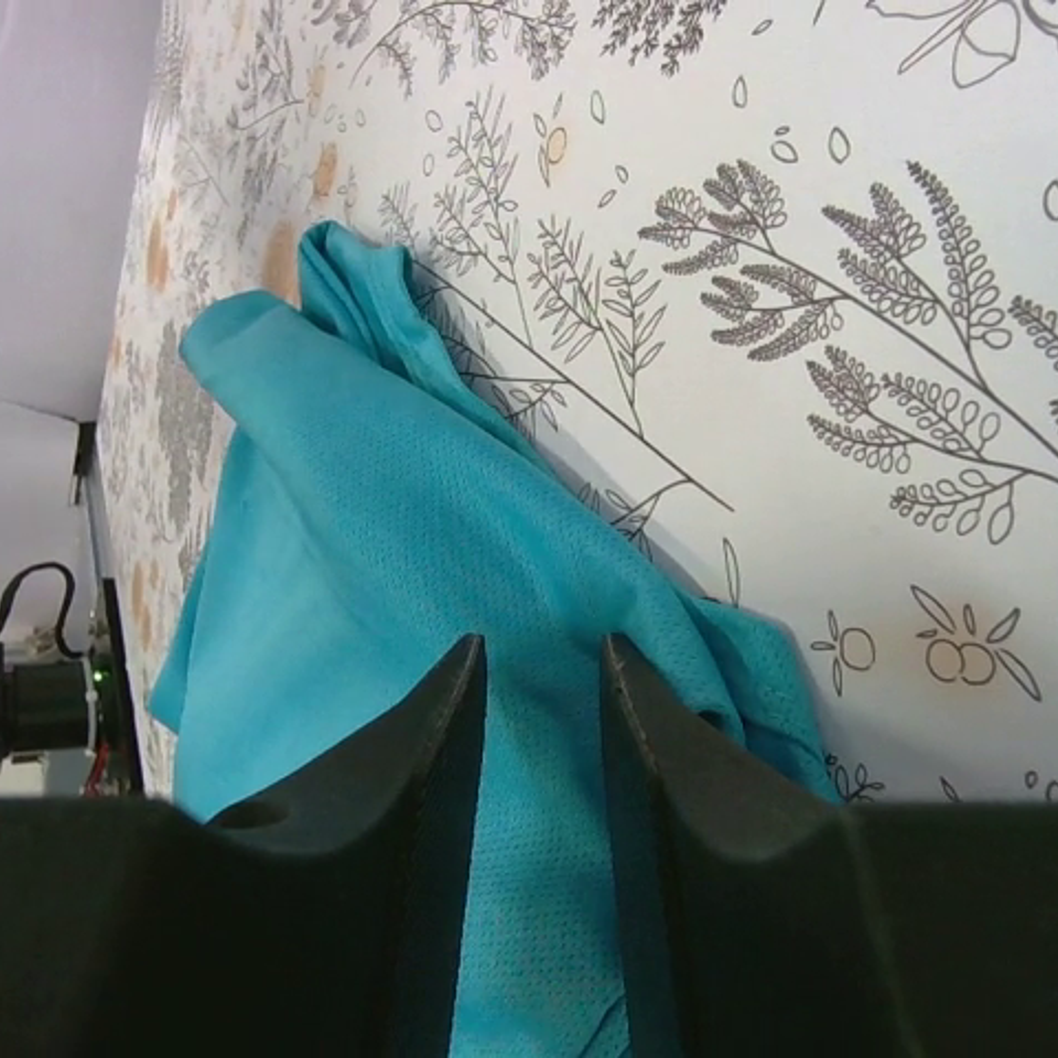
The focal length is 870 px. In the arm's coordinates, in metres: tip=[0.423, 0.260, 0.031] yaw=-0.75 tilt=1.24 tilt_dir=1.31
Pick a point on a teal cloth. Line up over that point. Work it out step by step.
Teal cloth: pixel (389, 523)
Where the gripper would land: (574, 649)
Gap right in the image ≈ -0.042 m
Gap up in the image ≈ 0.026 m
Image right, in the arm's axes = (cos(yaw), sin(yaw)) = (cos(-0.75), sin(-0.75)) = (0.732, -0.682)
Image up, in the arm's axes = (-sin(yaw), cos(yaw)) = (0.682, 0.732)
Move = gap right * image right + gap up * image up = -0.042 * (0.732, -0.682) + 0.026 * (0.682, 0.732) = (-0.013, 0.048) m
Target = tip + move = (0.423, 0.260) + (-0.013, 0.048) = (0.410, 0.308) m
Length of the move = sqrt((-0.013)^2 + 0.048^2) = 0.050 m
Lined up already (within 0.02 m)? 0.050 >= 0.02, so no
